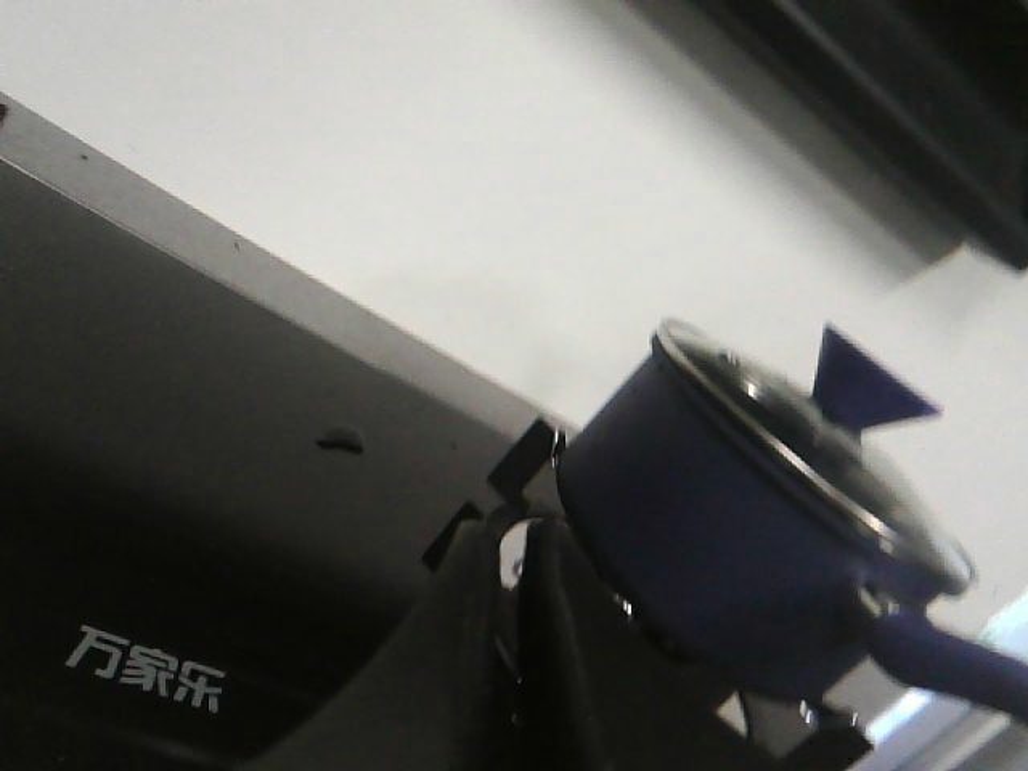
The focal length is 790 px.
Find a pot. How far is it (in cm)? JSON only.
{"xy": [730, 501], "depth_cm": 29.0}
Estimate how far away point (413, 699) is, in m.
0.064
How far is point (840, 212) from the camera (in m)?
0.606
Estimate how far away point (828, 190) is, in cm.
59.6
